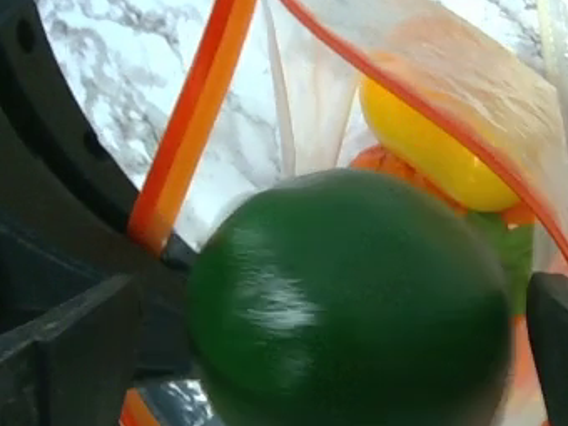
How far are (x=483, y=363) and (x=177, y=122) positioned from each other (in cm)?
9.0

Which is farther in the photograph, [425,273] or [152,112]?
[152,112]

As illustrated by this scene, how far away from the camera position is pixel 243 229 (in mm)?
136

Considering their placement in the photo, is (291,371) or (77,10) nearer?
(291,371)

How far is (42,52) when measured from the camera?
16.8cm

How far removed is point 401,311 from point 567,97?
0.815ft

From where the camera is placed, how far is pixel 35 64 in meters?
0.164

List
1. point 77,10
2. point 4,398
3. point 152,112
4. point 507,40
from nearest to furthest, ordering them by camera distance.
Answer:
1. point 4,398
2. point 507,40
3. point 152,112
4. point 77,10

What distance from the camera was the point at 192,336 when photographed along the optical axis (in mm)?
144

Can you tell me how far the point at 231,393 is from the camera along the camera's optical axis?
133 mm

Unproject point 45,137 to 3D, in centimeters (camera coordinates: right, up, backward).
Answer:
(-5.7, 1.8, -16.6)

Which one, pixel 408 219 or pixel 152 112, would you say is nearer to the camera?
pixel 408 219

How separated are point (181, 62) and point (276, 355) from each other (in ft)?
1.337

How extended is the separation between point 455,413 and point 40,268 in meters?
0.102

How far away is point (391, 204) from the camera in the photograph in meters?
0.134

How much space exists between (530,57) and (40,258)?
27.0cm

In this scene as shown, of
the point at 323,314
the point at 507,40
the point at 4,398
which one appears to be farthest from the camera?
the point at 507,40

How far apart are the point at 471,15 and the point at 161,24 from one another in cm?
25.5

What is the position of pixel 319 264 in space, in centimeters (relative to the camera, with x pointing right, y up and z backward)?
(0.7, -1.0, -12.5)

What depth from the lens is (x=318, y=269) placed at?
0.125m

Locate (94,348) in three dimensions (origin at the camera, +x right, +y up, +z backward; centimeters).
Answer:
(-3.4, -2.5, -12.6)

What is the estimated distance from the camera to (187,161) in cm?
16.8

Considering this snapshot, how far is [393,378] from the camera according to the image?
12.1cm
